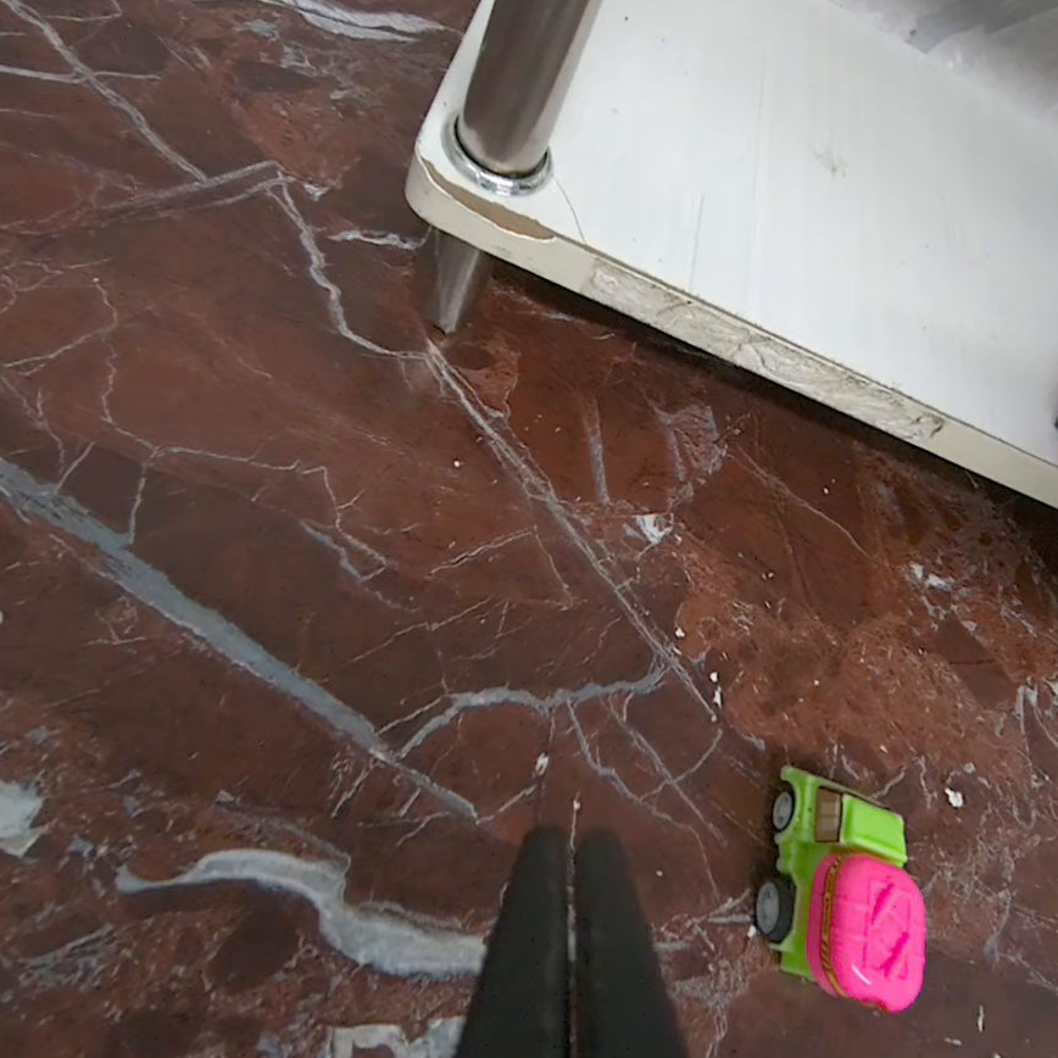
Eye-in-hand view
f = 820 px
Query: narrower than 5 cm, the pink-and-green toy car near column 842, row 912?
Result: yes
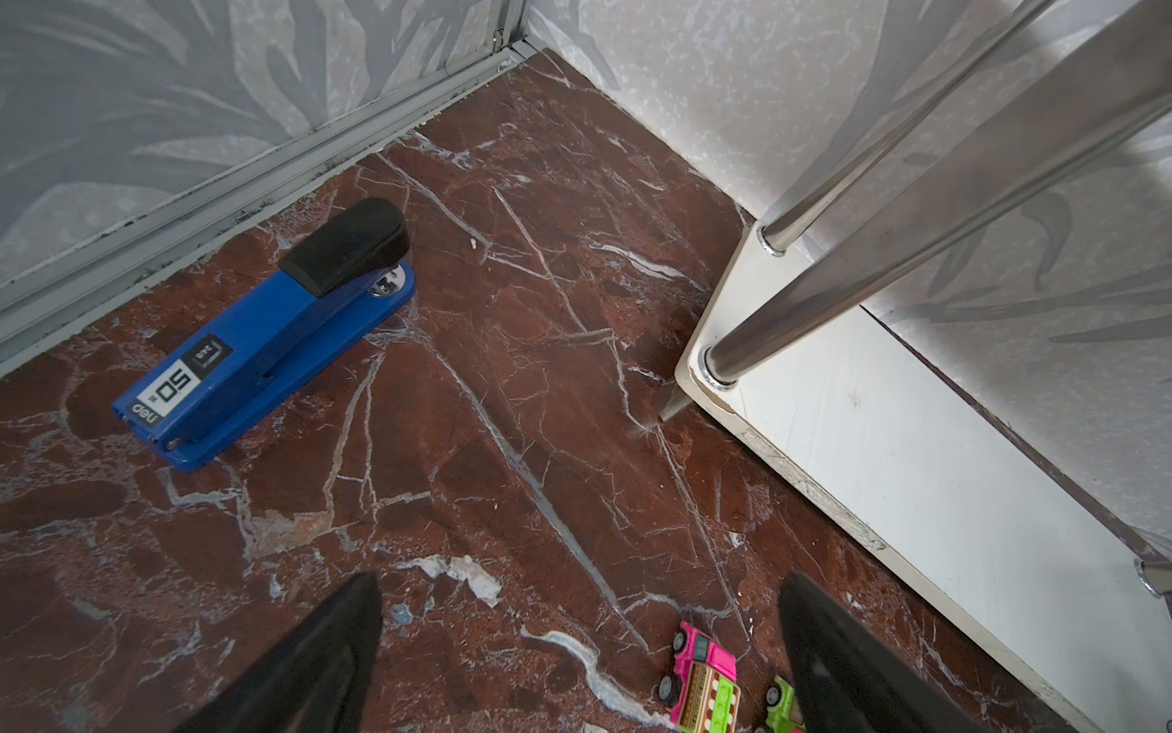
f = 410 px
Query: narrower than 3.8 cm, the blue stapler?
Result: no
